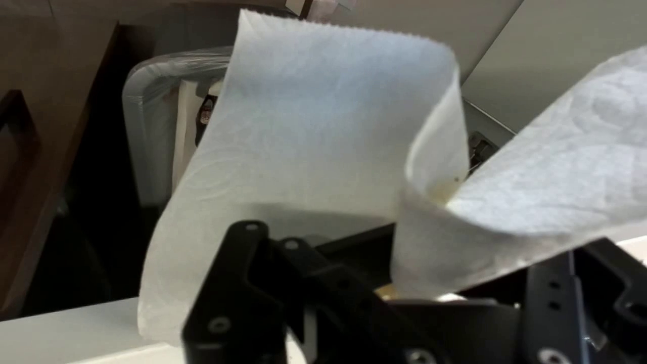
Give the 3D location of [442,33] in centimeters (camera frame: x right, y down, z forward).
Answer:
(17.2, -22.1, 54.6)

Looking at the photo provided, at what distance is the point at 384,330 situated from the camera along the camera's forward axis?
0.078 meters

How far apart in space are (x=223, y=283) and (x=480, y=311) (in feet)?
0.215

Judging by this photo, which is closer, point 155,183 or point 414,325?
point 414,325

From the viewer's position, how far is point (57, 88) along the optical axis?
474mm

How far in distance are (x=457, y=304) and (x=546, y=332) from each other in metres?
0.023

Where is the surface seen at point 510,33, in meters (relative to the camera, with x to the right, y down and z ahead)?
(0.222, -0.180, 0.446)

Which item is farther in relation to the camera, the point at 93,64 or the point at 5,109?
the point at 93,64

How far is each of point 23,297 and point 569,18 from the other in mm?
546

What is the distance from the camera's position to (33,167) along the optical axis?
0.342m

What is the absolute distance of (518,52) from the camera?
16.99 inches

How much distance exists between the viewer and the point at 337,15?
0.848 m

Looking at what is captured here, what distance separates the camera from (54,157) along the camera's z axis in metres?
0.360

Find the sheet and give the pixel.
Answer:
(323, 127)

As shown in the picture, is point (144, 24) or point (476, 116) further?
point (144, 24)

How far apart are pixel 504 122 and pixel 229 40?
1.375ft

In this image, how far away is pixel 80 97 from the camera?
0.464 metres

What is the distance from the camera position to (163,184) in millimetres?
528
